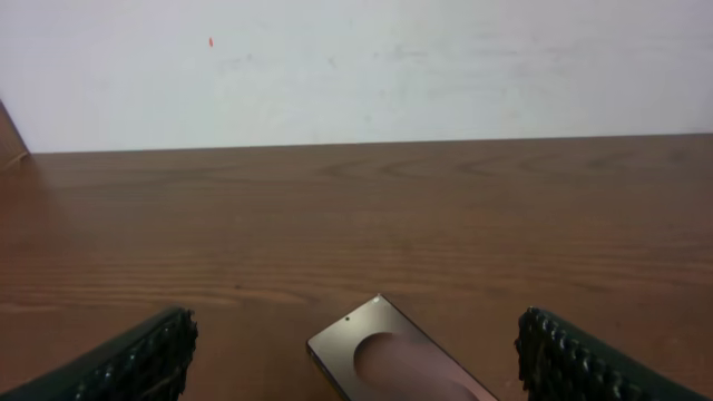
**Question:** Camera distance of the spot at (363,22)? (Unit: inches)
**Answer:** It's 20.5 in away.

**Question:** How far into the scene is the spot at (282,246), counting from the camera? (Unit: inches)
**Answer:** The spot at (282,246) sits about 15.2 in away.

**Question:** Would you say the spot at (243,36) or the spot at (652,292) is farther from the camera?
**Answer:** The spot at (243,36) is more distant.

